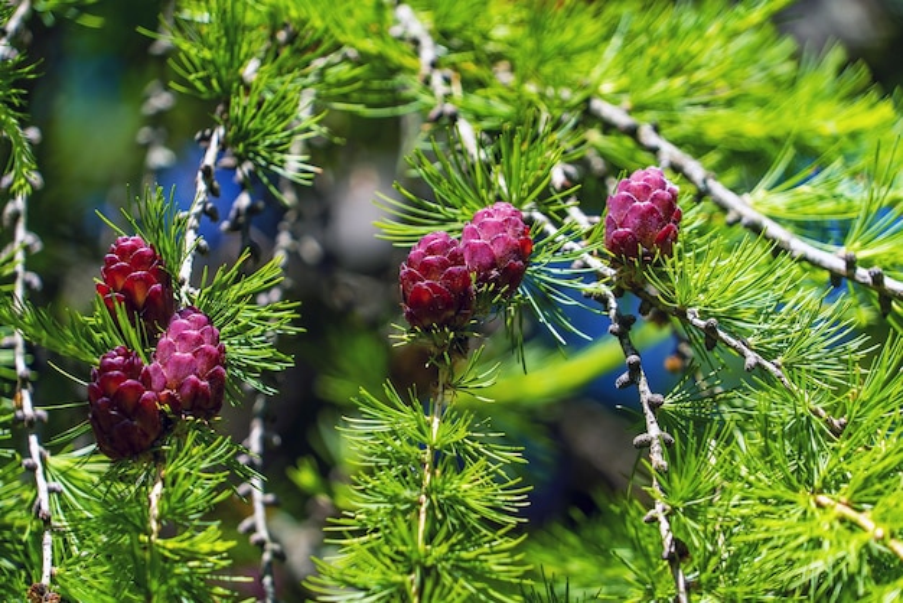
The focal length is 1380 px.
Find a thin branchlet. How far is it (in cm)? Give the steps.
Pixel: (629, 380)
Edge pixels: (563, 181), (687, 599)
Size in pixels = √((687 - 563)² + (599 - 181)²) = 436 px
Actual size ≈ 9.5 cm
Depth = focal length · actual size / size in pixels = 1380 · 9.5 / 436 = 30.1 cm
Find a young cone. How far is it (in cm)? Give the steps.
Pixel: (123, 406)
Edge pixels: (116, 348), (129, 456)
Size in pixels = √((129 - 116)² + (456 - 348)²) = 109 px
Actual size ≈ 2.3 cm
Depth = focal length · actual size / size in pixels = 1380 · 2.3 / 109 = 29.1 cm
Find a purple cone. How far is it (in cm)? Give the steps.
Pixel: (189, 365)
Edge pixels: (186, 307), (194, 416)
Size in pixels = √((194 - 186)² + (416 - 307)²) = 109 px
Actual size ≈ 2.3 cm
Depth = focal length · actual size / size in pixels = 1380 · 2.3 / 109 = 29.1 cm
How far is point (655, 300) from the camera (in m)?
0.32
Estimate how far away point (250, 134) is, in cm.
35.7
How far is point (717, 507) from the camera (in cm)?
29.1
